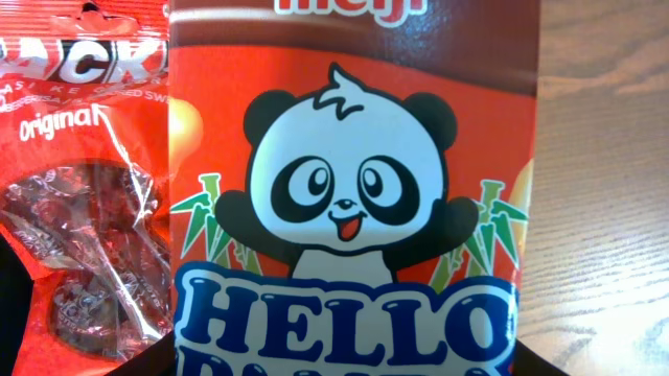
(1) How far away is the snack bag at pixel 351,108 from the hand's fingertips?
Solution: 0.062 m from the fingertips.
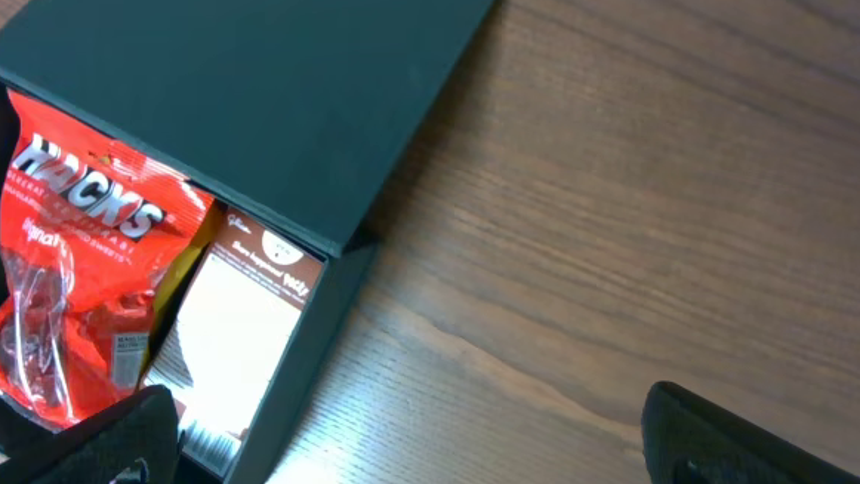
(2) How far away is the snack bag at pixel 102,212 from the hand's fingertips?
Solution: 0.204 m from the fingertips.
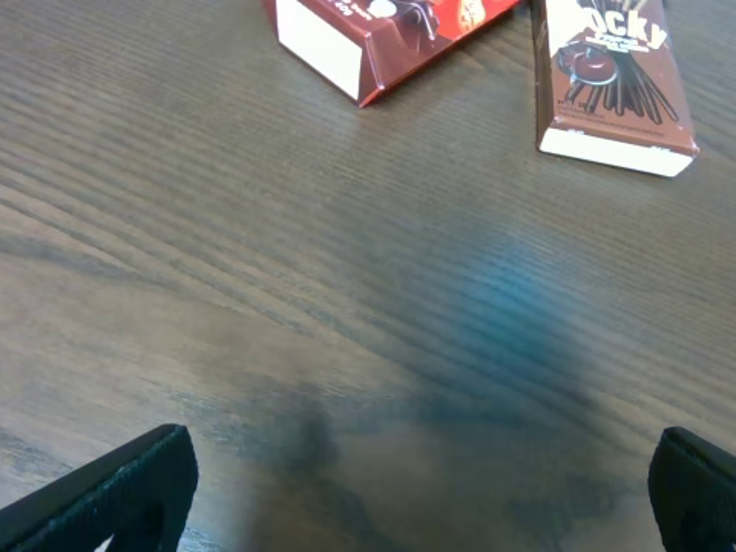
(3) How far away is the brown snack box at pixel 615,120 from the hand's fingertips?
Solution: 0.204 m from the fingertips.
